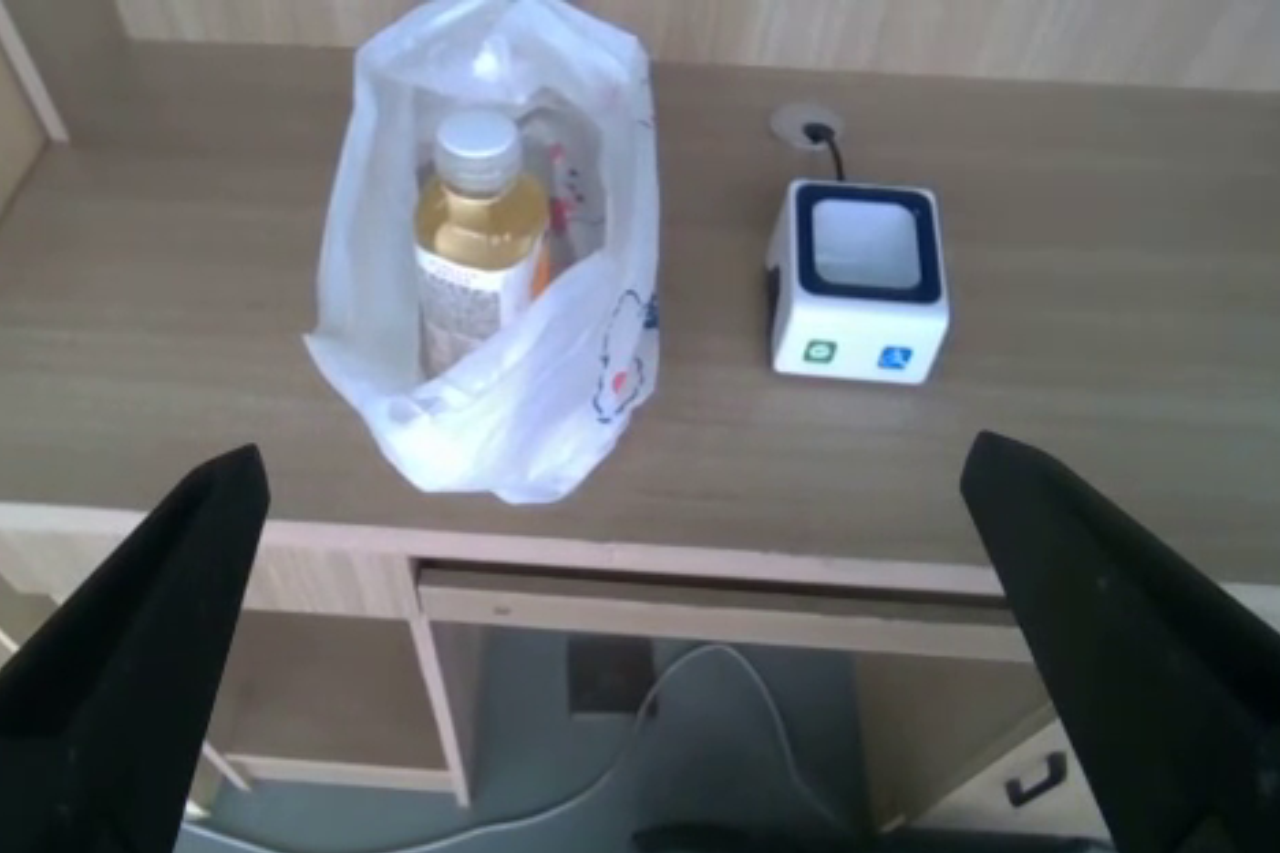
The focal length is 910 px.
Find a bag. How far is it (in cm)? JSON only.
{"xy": [501, 427], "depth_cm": 42.1}
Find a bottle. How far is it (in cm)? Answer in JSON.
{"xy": [482, 217], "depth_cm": 42.6}
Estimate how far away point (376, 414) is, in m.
0.406
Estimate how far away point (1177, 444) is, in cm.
54.0
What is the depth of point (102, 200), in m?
0.657
